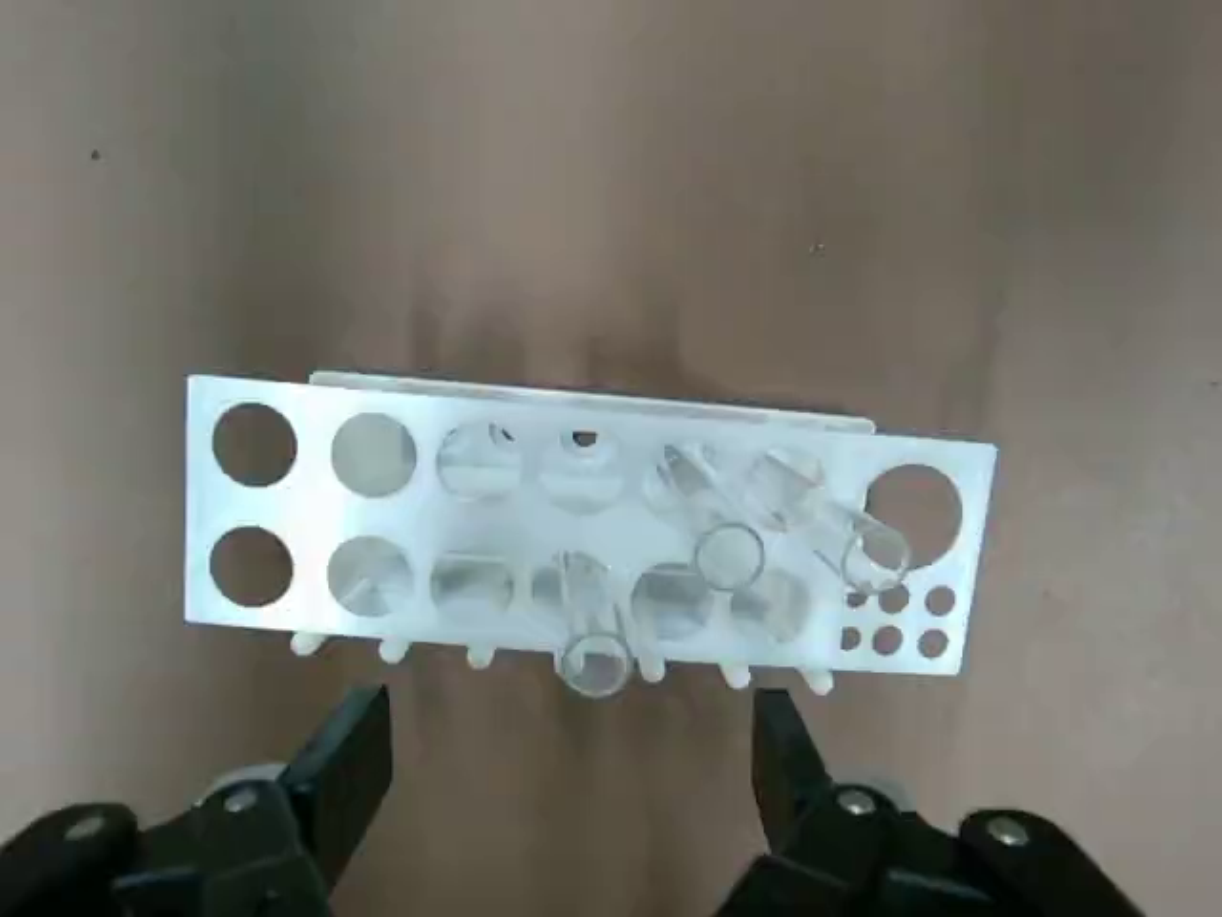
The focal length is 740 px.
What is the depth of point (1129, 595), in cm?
31.6
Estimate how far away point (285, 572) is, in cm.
30.2
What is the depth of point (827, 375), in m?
0.297
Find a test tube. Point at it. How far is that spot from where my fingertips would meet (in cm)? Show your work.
Where the fingertips would meet: pixel (575, 709), depth ~ 15.6 cm
Test tube: pixel (860, 545), depth ~ 18.0 cm
Ahead = object depth - fingertip depth = 18.0 - 15.6 = 2.4 cm
Right of the fingertips ~ 6.8 cm
Down from the fingertips ~ -3.2 cm
Distance = sqrt(ahead**2 + right**2 + down**2) = sqrt(2.4**2 + 6.8**2 + (-3.2)**2) = 7.9 cm
